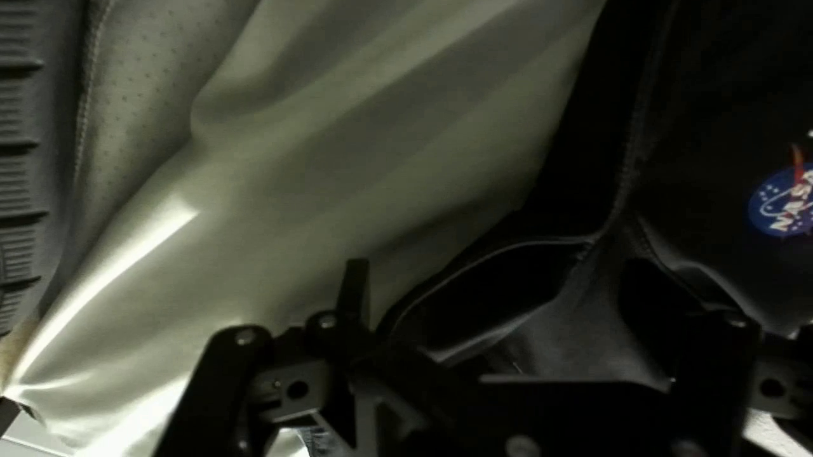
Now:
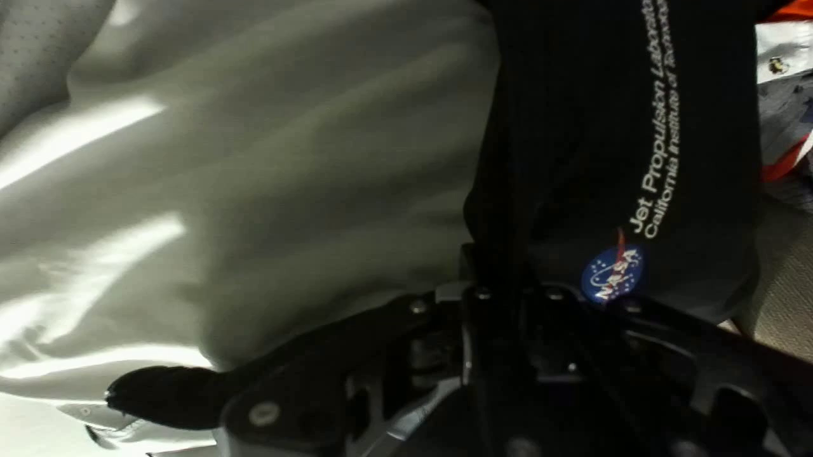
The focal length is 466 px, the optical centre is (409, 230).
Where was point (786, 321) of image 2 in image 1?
out of view
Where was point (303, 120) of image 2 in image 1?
[484, 107]
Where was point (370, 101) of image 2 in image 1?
[569, 64]
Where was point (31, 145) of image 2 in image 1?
[160, 209]
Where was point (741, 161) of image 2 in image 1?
out of view
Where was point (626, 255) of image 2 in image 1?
moved
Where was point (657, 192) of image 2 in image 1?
out of view
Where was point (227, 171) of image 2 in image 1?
[392, 191]
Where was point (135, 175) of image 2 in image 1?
[283, 219]
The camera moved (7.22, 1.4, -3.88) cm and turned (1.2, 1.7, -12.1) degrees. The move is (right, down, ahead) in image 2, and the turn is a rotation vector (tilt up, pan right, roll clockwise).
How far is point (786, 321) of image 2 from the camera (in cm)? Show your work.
Same point in image 1: out of view, so can't triangulate
Depth by eye ≈ 72.4 cm
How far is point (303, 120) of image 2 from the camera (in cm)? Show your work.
Same point in image 1: (484, 107)
Lens distortion: small
With the camera's turn undone = (484, 107) rotated by (-1.2, -1.7, 12.1) degrees = (492, 135)
Parallax in x = 492 - 303 = 189 px
Pixels from centre = 492 - 409 = 83 px
Depth = (focal length · move right - pixels from centre · move ahead) / parallax = (466 · 7.22 - 83 · (-3.88)) / 189 = (3364.52 - (-322.04)) / 189 = 3686.56 / 189 = 19.5 cm
